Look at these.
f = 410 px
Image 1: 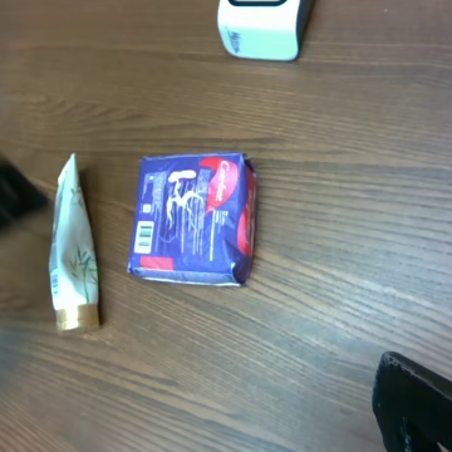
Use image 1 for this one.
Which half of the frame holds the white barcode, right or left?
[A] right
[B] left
B
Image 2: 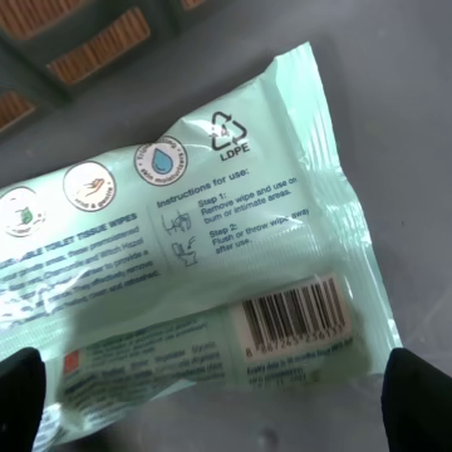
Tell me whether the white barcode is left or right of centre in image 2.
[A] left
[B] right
B
